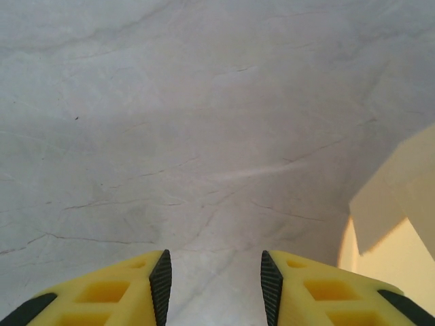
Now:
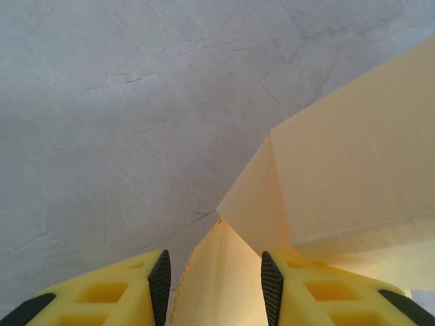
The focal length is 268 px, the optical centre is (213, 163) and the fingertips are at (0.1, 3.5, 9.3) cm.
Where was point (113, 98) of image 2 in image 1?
[231, 81]
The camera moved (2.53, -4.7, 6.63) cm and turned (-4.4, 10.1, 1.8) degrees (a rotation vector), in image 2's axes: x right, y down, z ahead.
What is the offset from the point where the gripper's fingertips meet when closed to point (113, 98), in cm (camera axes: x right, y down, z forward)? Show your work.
Match in image 1: (231, 81)
Lens distortion: small
Corrected for the turn = (231, 81) rotated by (4.4, -10.1, -1.8) degrees = (180, 58)
Shift in x = 180 - 113 = 67 px
Pixels from centre = 180 - 213 = -33 px
Depth = (focal length · move right - pixels from centre · move ahead) / shift = (268 · 2.53 - (-33) · 6.63) / 67 = (678.04 - (-218.79)) / 67 = 896.83 / 67 = 13.4 cm
Right of the camera = (x - centre x) · depth / focal length = (113 - 213) · 13.4 / 268 = -5.0 cm
Down from the camera = (y - centre y) · depth / focal length = (98 - 163) · 13.4 / 268 = -3.2 cm
From the fingertips = (right, down, depth) - fingertips = (-5.0, -3.2, 13.4) - (0.1, 3.5, 9.3) = (-5.1, -6.7, 4.1) cm
If I closed now, would that point be between the fingertips? no
